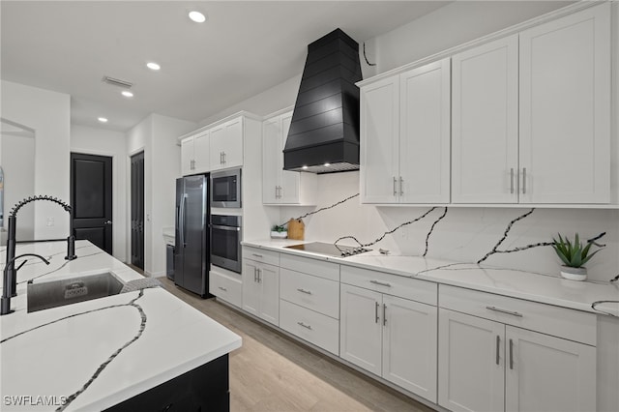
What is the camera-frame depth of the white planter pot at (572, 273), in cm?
163.7
